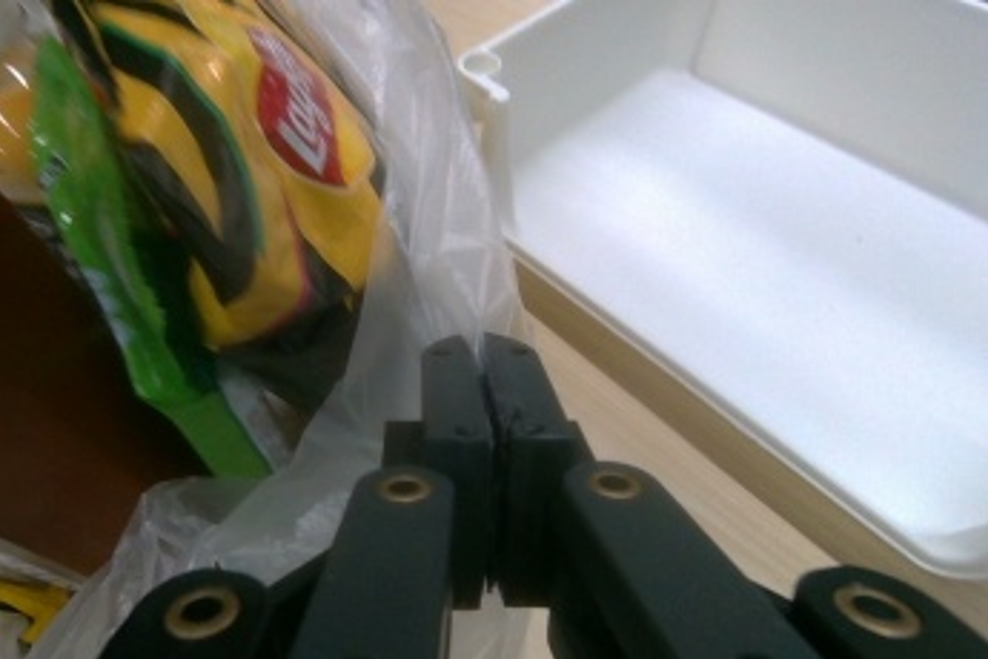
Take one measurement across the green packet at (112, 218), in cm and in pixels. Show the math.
True span ≈ 12.5 cm
Endpoints: (37, 58), (232, 473)
Apparent span = √((232 - 37)² + (473 - 58)²) = 459 px
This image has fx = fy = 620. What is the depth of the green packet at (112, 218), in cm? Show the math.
Depth = focal length × true span / apparent span = 620 × 12.5 / 459 = 16.9 cm
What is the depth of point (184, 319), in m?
0.137
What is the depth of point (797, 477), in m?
0.226
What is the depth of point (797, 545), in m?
0.232
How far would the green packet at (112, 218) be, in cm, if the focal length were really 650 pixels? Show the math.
Depth = focal length × true span / apparent span = 650 × 12.5 / 459 = 17.7 cm
